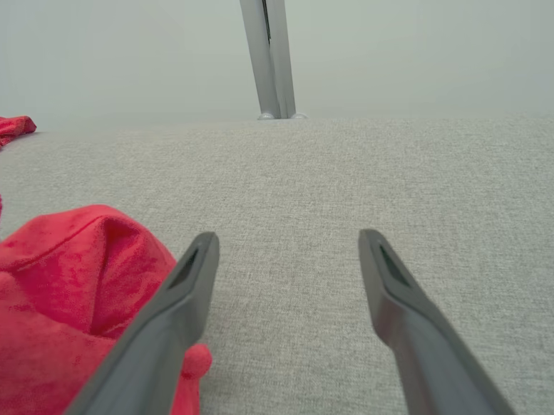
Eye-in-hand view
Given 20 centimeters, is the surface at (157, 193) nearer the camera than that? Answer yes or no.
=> no
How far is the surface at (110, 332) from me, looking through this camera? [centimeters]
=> 13.4 centimeters
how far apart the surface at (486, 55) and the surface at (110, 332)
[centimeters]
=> 66.8 centimeters
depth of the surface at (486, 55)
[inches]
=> 22.6 inches
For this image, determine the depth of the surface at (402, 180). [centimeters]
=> 27.0 centimeters
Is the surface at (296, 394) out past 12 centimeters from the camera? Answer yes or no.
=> yes
